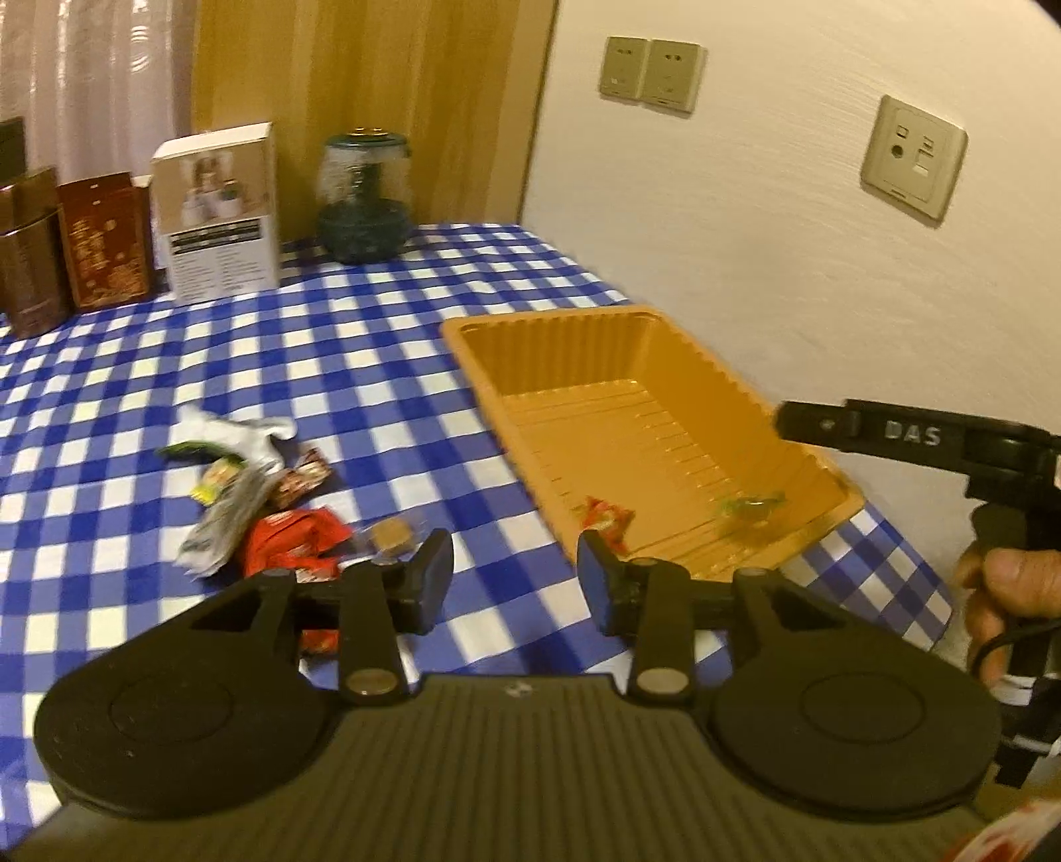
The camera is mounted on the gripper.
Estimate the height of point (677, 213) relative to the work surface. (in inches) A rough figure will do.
Approx. 5in
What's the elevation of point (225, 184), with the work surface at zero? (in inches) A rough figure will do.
Approx. 5in
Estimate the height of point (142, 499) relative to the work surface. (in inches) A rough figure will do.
Approx. 0in
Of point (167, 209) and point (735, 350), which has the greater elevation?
Point (167, 209)
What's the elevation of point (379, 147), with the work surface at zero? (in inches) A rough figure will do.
Approx. 6in
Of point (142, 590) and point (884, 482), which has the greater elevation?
Point (884, 482)
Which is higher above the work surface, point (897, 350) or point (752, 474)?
Point (897, 350)
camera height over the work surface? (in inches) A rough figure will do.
Approx. 10in
